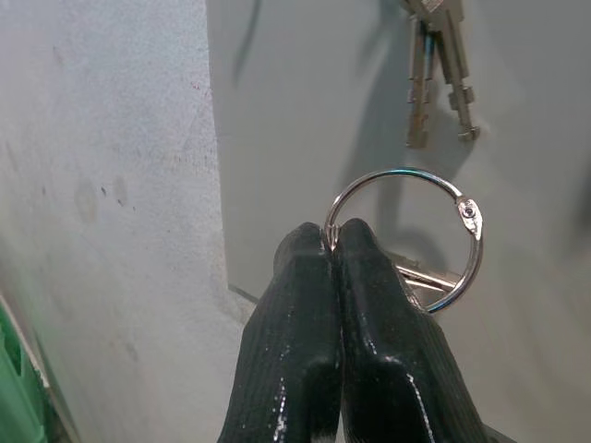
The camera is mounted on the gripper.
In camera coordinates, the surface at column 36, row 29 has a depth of 0.325 metres.
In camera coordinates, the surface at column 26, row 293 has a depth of 0.921 metres.
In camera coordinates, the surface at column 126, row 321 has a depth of 0.383 metres.
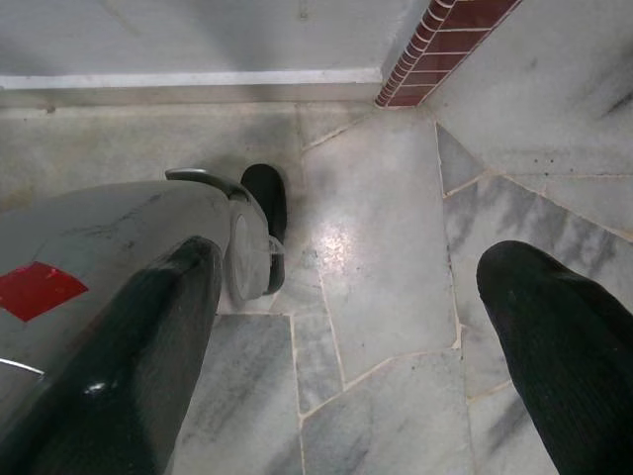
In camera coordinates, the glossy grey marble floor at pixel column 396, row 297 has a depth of 0.635 metres.
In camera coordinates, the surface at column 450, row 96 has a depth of 0.611 metres.
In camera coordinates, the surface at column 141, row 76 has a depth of 0.520 metres.
